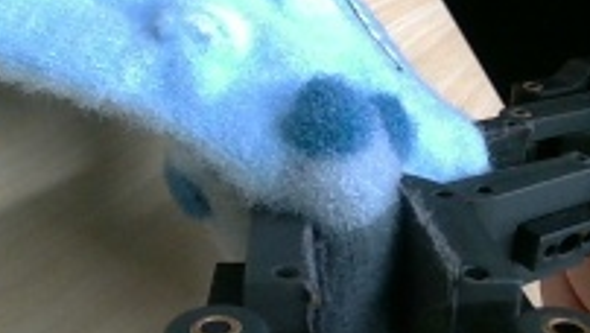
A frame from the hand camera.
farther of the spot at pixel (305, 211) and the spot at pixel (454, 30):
spot at pixel (454, 30)
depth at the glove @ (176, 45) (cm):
8.8
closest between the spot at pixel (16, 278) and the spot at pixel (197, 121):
spot at pixel (197, 121)
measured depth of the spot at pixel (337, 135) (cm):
9.3
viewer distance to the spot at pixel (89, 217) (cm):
14.3
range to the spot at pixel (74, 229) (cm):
13.9
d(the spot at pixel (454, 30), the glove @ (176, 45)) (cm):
34.8
